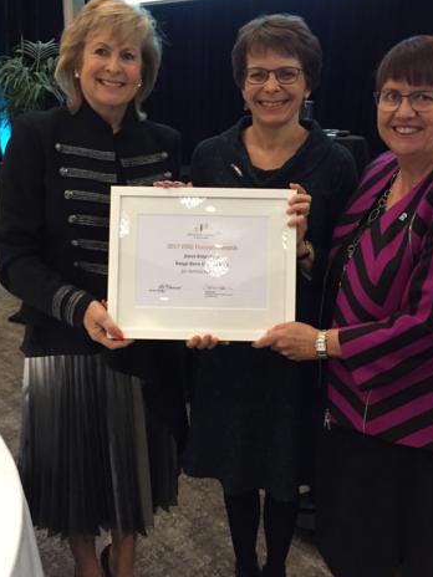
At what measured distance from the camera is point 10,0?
7.48 meters

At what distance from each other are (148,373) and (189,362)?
262 mm

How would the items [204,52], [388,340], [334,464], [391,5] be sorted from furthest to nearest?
[204,52] → [391,5] → [334,464] → [388,340]

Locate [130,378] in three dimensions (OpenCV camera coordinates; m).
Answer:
(-0.21, 0.22, 1.45)

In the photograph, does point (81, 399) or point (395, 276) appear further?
point (81, 399)

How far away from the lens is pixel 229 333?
1.25m

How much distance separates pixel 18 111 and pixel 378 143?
2.64 meters

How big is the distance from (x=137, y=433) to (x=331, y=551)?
21.1 inches

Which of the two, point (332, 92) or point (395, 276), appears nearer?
point (395, 276)

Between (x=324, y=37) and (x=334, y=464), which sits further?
(x=324, y=37)

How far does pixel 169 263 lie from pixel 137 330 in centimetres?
16

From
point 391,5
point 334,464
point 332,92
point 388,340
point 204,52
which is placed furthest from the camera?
point 204,52

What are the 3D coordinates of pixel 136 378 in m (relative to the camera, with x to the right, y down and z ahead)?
(-0.20, 0.22, 1.45)

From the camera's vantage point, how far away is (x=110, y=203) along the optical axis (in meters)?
1.33

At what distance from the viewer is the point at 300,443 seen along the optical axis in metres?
1.45

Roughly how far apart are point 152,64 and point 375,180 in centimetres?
61

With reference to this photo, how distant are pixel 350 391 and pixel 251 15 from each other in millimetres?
3814

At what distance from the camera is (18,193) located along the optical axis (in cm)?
131

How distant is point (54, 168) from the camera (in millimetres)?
1319

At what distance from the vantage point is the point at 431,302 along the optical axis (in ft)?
3.44

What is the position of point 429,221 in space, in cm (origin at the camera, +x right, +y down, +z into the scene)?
(40, -12, 106)

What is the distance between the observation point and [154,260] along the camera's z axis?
4.10ft

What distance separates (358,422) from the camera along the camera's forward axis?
3.96 feet
